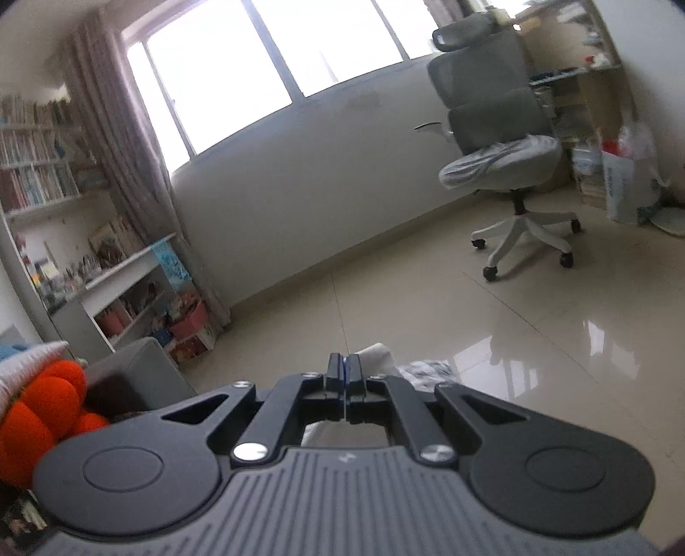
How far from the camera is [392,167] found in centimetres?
192.0

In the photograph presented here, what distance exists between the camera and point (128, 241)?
5.297 ft

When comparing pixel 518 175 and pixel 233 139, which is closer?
pixel 518 175

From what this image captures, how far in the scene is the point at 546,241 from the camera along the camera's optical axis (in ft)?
3.475

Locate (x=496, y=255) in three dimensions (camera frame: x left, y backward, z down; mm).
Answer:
(-596, -1145, -115)

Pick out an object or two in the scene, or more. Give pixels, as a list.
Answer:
- grey office chair [501,141]
- window [265,55]

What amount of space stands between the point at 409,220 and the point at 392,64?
1074mm

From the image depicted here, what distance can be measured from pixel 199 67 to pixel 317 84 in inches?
31.91

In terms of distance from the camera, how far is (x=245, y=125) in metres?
1.740

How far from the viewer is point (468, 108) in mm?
1171

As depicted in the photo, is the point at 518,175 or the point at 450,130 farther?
the point at 450,130

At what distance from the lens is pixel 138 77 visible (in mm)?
1473

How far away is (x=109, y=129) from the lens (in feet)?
4.601

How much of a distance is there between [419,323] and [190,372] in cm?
132.5

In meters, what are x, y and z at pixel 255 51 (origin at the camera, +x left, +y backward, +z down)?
(0.574, -1.570, -1.497)

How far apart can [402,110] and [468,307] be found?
4.584ft

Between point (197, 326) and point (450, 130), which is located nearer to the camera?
point (450, 130)

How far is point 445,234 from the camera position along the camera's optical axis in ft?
5.895
